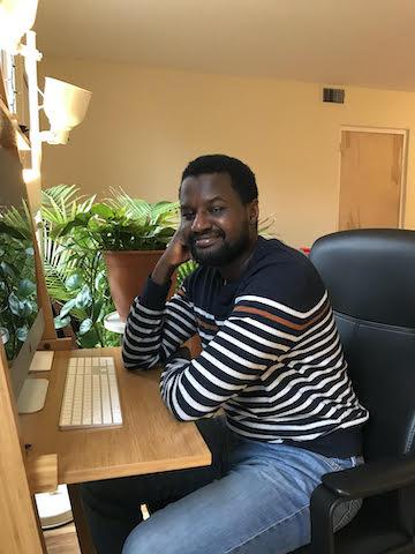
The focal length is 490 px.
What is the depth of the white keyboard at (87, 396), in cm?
99.9
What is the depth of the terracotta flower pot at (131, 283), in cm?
175.6
